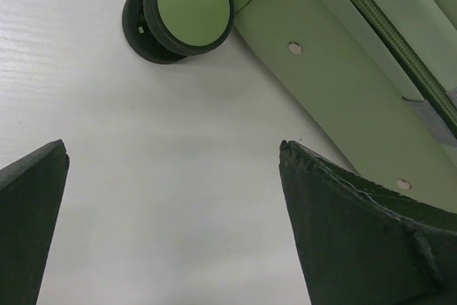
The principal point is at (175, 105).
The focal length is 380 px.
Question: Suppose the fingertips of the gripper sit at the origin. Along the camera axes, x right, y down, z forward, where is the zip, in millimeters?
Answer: 120, -26, 27

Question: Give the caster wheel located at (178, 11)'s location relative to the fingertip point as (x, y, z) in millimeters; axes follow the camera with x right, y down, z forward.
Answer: 3, -68, 57

